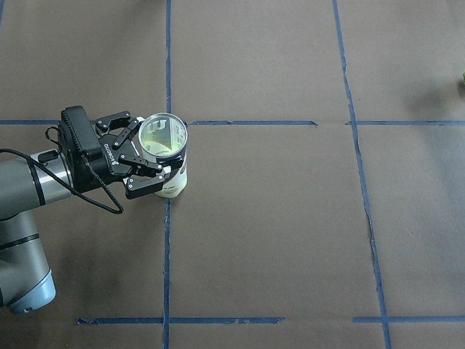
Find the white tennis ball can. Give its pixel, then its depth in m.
(164, 137), 0.740 m
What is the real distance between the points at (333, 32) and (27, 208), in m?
0.795
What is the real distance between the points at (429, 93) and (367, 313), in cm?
51.3
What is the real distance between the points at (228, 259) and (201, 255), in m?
0.053
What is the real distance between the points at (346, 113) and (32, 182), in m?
0.673
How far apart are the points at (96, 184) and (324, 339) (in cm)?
49.0
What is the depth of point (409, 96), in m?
0.930
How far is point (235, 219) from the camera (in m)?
0.824
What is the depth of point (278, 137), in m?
0.890
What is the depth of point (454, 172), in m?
0.860
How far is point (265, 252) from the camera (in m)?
0.799
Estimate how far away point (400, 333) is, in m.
0.753
